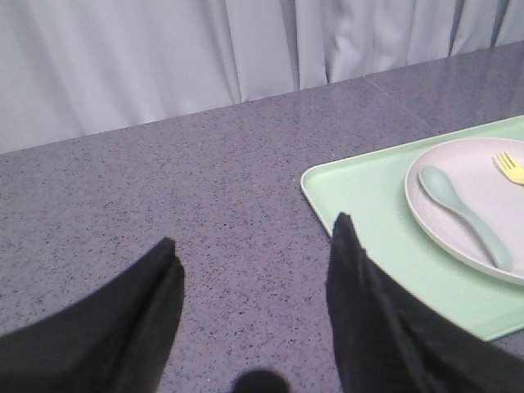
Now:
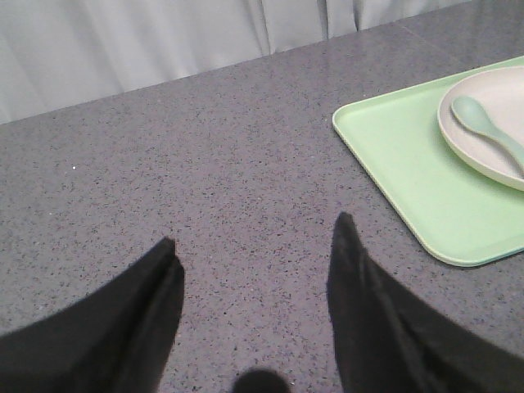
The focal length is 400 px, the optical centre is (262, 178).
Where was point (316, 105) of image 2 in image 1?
[285, 162]
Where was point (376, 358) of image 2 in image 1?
on the gripper
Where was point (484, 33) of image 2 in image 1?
[450, 95]
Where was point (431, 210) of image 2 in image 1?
hidden
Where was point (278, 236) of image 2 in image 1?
[240, 315]
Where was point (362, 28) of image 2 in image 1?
[333, 81]
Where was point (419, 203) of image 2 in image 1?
hidden
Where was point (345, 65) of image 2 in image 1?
[315, 119]
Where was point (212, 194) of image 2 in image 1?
hidden
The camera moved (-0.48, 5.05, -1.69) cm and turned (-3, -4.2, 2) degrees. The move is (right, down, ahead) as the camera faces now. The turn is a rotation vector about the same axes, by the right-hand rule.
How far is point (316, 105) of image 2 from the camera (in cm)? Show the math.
In image 1: (285, 162)
Lens distortion: small
With the camera's turn undone = (285, 162) rotated by (3, 4.2, -2) degrees = (314, 139)
Shift in y = 139 - 105 = 34 px
Pixels from centre = 139 - 178 = -39 px
Depth = (focal length * move down - pixels from centre * move ahead) / shift = (400 * 5.05 - (-39) * (-1.69)) / 34 = (2020 - 65.91) / 34 = 1954.09 / 34 = 57.5 cm
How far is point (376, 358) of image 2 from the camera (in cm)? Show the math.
In image 1: it moves with the camera, so can't triangulate
Depth: about 8.4 cm
